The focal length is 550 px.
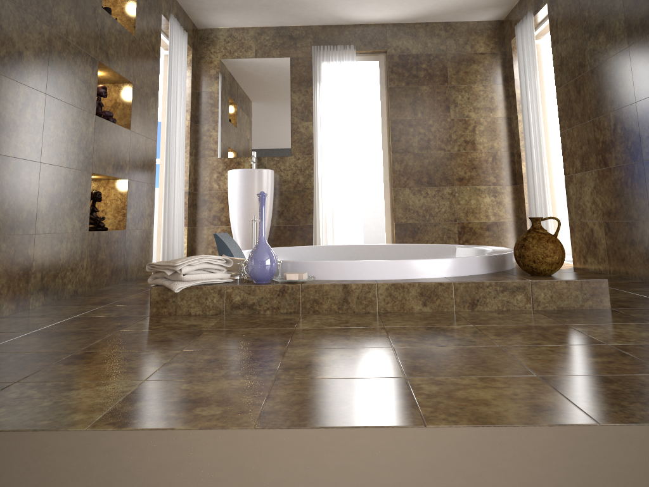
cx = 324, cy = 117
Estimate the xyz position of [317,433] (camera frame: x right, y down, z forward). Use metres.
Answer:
(-0.01, 0.60, 1.04)

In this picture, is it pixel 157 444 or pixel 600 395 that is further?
pixel 600 395

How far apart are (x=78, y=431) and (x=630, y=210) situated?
337 cm

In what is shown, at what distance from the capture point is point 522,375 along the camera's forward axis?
54.8 inches

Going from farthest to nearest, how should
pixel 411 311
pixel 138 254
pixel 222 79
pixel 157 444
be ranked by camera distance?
1. pixel 222 79
2. pixel 138 254
3. pixel 411 311
4. pixel 157 444

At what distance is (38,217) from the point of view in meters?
2.75

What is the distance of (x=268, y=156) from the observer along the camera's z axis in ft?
18.8

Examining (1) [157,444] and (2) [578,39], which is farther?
(2) [578,39]

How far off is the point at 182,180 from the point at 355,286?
10.2 ft

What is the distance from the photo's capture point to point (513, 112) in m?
5.69

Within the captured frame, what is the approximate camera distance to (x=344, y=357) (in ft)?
5.27

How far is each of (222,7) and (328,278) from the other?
141 inches

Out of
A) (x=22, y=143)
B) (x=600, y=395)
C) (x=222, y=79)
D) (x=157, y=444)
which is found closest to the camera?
(x=157, y=444)

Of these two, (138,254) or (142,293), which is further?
(138,254)

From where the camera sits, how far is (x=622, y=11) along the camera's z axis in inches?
137

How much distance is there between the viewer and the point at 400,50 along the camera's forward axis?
592 centimetres

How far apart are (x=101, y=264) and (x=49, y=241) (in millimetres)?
683

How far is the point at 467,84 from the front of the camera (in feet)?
19.1

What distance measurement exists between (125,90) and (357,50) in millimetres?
2672

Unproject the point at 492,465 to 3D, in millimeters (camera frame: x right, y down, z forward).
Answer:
(273, 567, 894)

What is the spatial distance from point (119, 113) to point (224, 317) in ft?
7.22

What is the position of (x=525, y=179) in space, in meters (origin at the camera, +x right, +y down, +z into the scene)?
(1.99, 0.62, 5.43)

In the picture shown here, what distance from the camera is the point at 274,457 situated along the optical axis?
3.08 feet
